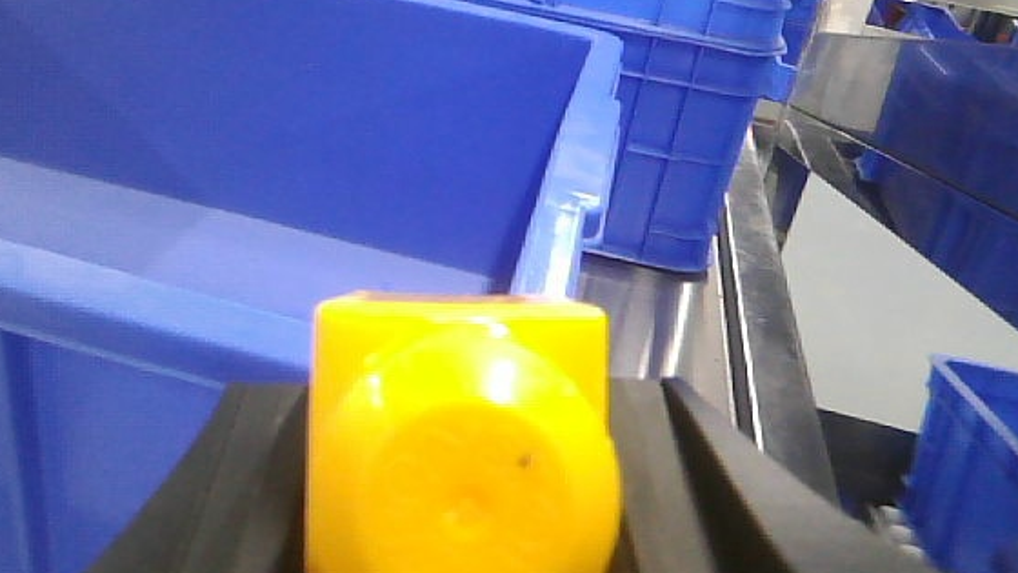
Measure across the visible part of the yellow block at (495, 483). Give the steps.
Actual span ~ 2.9 cm
Edge pixels: (306, 483), (620, 483)
Apparent span = 620 - 306 = 314 px
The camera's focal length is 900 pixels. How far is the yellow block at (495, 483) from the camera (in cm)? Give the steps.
Distance from the camera = focal length * actual span / apparent span = 900 * 2.9 / 314 = 8.3 cm
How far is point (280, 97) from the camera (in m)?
0.559
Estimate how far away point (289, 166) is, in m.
0.575
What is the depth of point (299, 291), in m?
0.529
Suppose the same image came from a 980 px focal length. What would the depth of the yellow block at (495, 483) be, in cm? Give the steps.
Distance from the camera = focal length * actual span / apparent span = 980 * 2.9 / 314 = 9.1 cm
